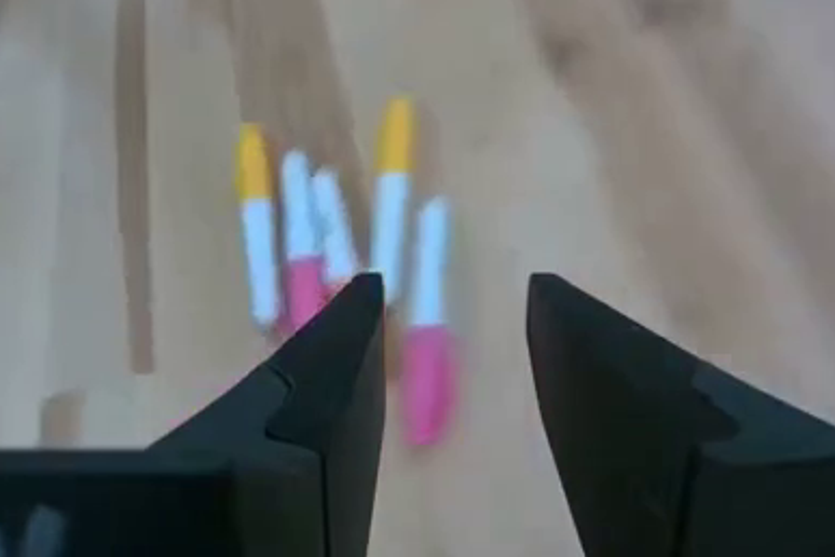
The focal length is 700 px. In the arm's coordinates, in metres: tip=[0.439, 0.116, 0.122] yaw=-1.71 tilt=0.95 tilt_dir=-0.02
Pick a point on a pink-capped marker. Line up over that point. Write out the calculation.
Pink-capped marker: at (432, 381)
Going straight down, the gripper lands at: (490, 464)
Error right in the picture ≈ -0.016 m
Error up in the picture ≈ 0.024 m
Picture right, in the arm's axes = (cos(yaw), sin(yaw)) = (cos(-1.71), sin(-1.71)) = (-0.139, -0.990)
Picture up, in the arm's axes = (-sin(yaw), cos(yaw)) = (0.990, -0.139)
Move = error right × picture right + error up × picture up = -0.016 × (-0.139, -0.990) + 0.024 × (0.990, -0.139) = (0.026, 0.013) m
Target = tip + move = (0.439, 0.116) + (0.026, 0.013) = (0.465, 0.129) m
Length of the move = √(0.026² + 0.013²) = 0.029 m
Lined up before the move (within 0.02 m)? 0.029 ≥ 0.02, so no
